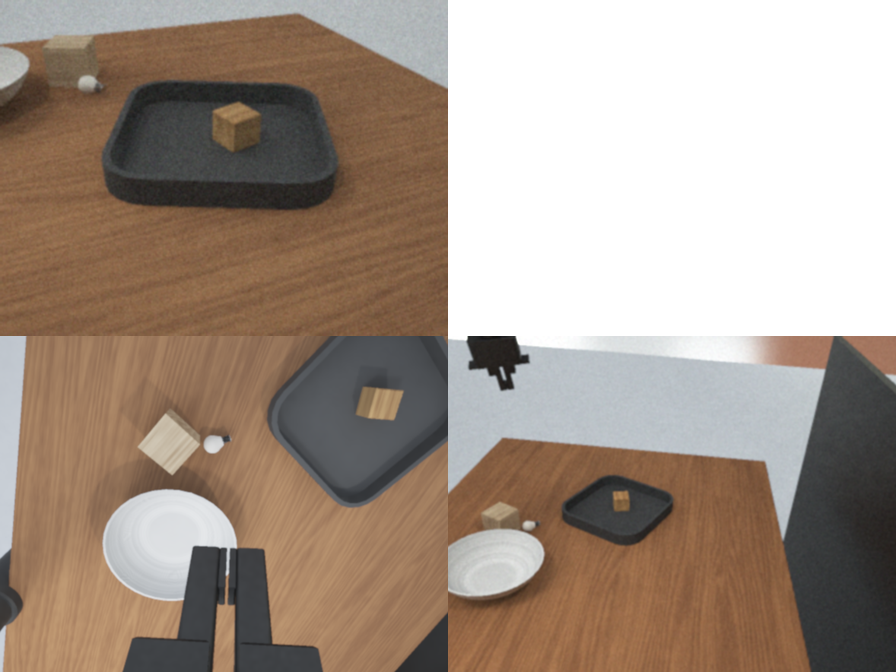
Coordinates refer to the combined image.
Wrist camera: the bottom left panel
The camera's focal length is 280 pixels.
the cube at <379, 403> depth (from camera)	36 centimeters.
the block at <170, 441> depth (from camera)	35 centimeters.
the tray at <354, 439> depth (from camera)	42 centimeters.
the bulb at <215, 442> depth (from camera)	38 centimeters.
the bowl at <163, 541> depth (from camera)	46 centimeters.
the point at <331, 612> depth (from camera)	57 centimeters.
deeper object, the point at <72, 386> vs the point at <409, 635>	The point at <409, 635>.
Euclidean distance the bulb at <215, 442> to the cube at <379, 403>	21 centimeters.
